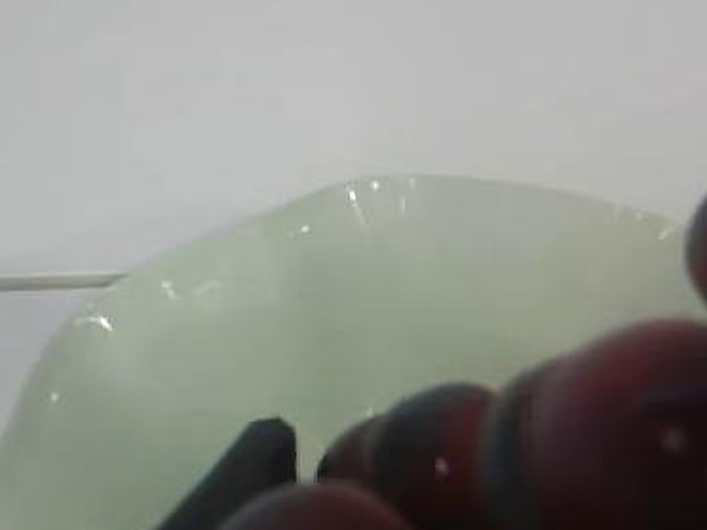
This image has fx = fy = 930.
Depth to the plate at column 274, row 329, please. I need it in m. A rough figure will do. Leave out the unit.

0.22

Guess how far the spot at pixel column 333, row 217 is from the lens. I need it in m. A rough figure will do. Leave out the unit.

0.23

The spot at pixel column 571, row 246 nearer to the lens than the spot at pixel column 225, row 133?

Yep

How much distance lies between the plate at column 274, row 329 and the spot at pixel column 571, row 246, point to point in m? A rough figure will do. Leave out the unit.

0.08

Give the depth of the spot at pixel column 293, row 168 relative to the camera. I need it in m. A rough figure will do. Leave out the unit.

0.30

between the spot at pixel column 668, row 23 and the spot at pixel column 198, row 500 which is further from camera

spot at pixel column 668, row 23

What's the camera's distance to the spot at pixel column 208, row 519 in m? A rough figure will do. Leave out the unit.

0.09

